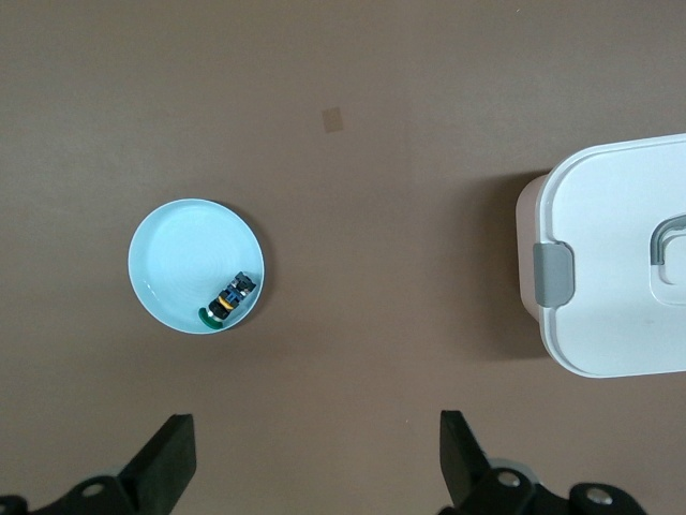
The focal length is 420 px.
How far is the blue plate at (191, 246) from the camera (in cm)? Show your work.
Real size ~ 18.7 cm
Edge pixels: (129, 266), (264, 266)
Size in the image = 264 - 129 = 135 px
Distance = focal length * real size / size in the image = 420 * 18.7 / 135 = 58.2 cm
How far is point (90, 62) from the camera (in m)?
0.534
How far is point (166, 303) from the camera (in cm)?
58.3
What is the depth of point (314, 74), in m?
0.528
